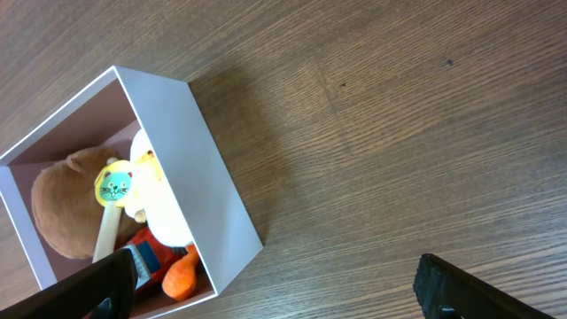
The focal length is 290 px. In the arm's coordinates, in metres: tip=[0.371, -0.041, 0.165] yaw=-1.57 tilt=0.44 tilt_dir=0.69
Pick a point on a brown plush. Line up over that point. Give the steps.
Brown plush: pixel (67, 209)
Spot straight below the gripper: (338, 179)
Gap right in the picture ≈ -0.241 m
Gap up in the picture ≈ -0.031 m
Picture right, in the arm's axes = (cos(yaw), sin(yaw)) = (cos(-1.57), sin(-1.57)) = (0.001, -1.000)
Picture up, in the arm's axes = (-sin(yaw), cos(yaw)) = (1.000, 0.001)
Move = gap right × picture right + gap up × picture up = -0.241 × (0.001, -1.000) + (-0.031) × (1.000, 0.001) = (-0.031, 0.241) m
Target = tip + move = (0.371, -0.041) + (-0.031, 0.241) = (0.340, 0.200) m
Length of the move = √((-0.031)² + 0.241²) = 0.243 m
Lined up already (within 0.02 m)? 0.243 ≥ 0.02, so no
